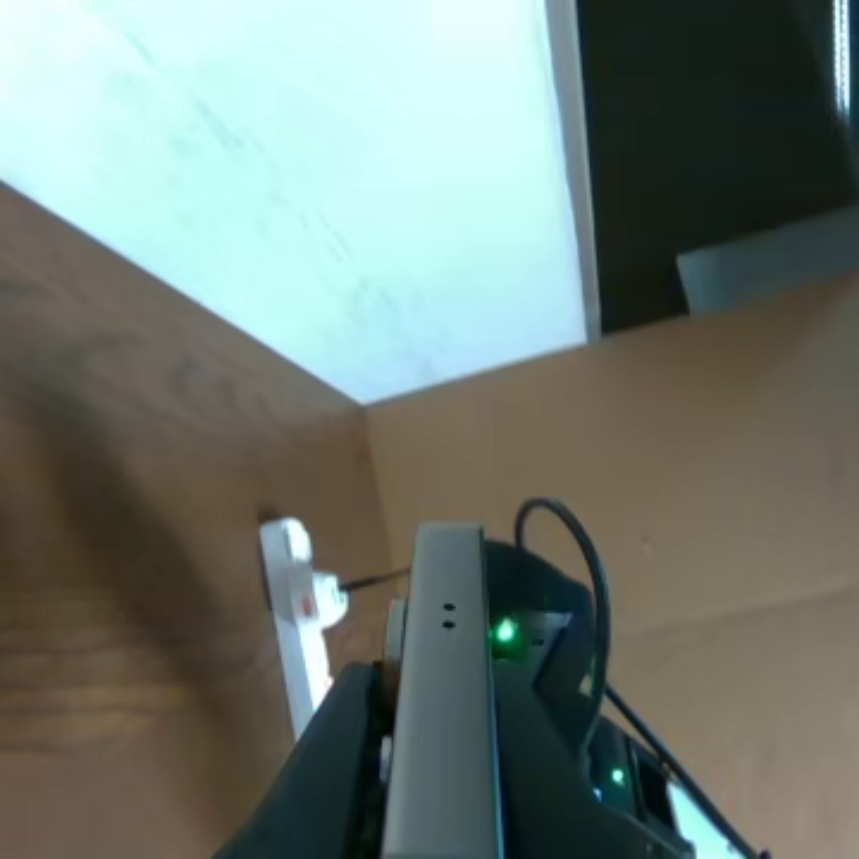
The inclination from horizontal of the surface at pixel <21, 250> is 0°.
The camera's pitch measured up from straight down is 80°.
